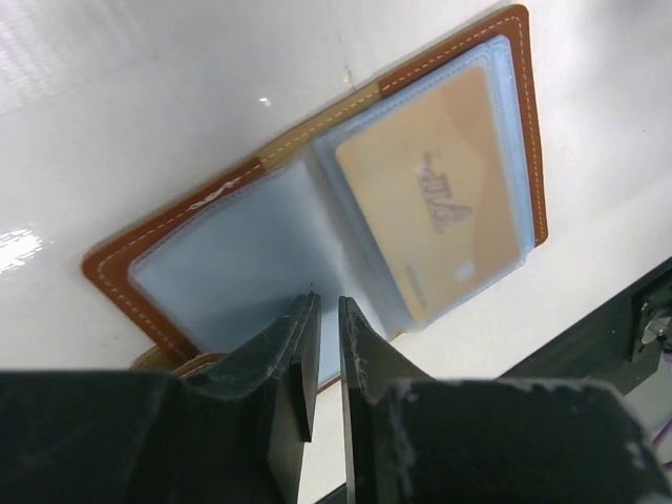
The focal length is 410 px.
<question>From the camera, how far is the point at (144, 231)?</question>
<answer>11.5 cm</answer>
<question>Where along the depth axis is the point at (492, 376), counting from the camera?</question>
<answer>23.9 cm</answer>
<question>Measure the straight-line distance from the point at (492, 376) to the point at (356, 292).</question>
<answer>13.3 cm</answer>
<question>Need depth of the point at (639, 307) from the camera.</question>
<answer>27.7 cm</answer>
